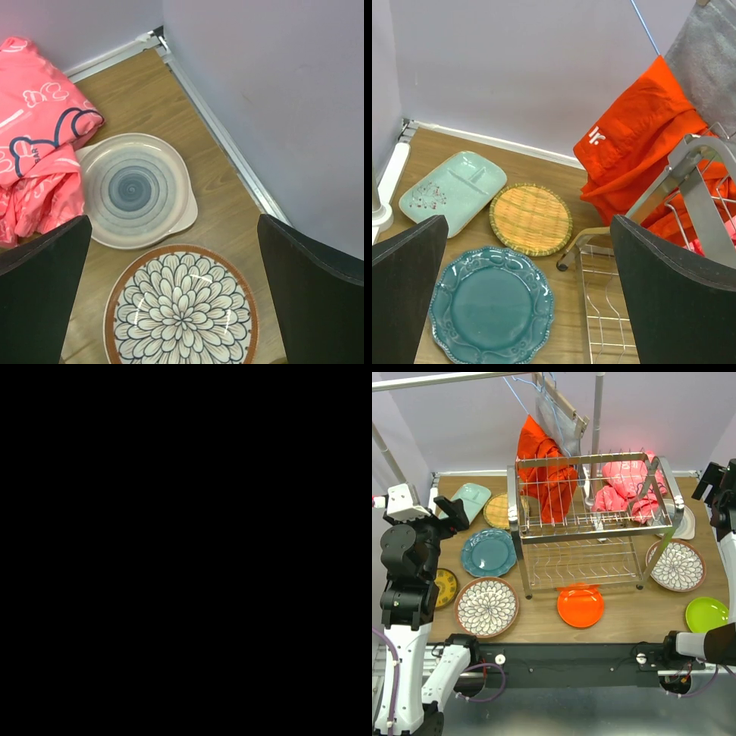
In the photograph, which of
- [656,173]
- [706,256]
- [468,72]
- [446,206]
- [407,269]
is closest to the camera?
[407,269]

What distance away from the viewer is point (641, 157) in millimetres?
489

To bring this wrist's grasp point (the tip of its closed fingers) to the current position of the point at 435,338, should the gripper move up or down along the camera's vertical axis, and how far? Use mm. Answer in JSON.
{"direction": "down", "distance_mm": 214}

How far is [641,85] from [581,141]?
0.496 ft

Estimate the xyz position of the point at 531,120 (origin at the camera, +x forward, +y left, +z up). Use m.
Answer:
(0.733, 0.058, 0.152)

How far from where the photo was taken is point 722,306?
6.2 centimetres

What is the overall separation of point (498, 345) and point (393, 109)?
1.791ft

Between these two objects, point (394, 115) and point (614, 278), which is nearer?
point (614, 278)

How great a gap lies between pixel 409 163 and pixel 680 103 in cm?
54.8

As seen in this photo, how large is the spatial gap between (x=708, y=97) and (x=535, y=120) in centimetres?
39.9

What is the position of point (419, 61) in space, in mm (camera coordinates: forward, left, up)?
(630, 292, 261)

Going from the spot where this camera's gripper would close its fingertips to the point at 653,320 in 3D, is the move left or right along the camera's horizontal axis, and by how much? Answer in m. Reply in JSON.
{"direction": "right", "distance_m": 0.046}

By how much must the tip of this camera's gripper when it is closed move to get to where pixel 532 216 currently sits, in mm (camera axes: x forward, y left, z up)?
(489, 33, -54)

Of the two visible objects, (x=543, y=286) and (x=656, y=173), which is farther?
(x=543, y=286)

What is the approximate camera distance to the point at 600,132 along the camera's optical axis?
0.532 metres

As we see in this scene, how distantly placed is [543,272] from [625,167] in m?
0.251

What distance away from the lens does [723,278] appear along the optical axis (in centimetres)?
7.4

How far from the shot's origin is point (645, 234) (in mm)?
116

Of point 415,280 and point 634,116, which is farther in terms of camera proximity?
point 634,116

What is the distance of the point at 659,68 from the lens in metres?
0.458

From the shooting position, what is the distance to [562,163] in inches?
31.12

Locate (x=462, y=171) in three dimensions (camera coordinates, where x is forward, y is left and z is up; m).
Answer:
(0.650, 0.203, 0.023)

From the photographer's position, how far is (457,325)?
0.459 meters

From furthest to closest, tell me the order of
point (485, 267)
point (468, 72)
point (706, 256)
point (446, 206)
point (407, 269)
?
point (468, 72) → point (446, 206) → point (485, 267) → point (706, 256) → point (407, 269)

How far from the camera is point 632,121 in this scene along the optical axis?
19.34 inches

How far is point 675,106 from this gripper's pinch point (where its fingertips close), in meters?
0.373

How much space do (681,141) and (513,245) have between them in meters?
0.382
